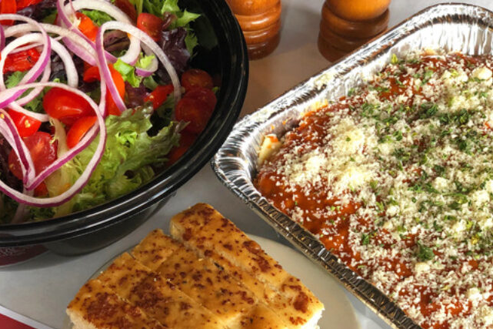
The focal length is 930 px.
Determine whether the green lettuce leaf located at (114, 162) or the cherry tomato half located at (65, 105) is larger by longest dimension.
Answer:
The green lettuce leaf
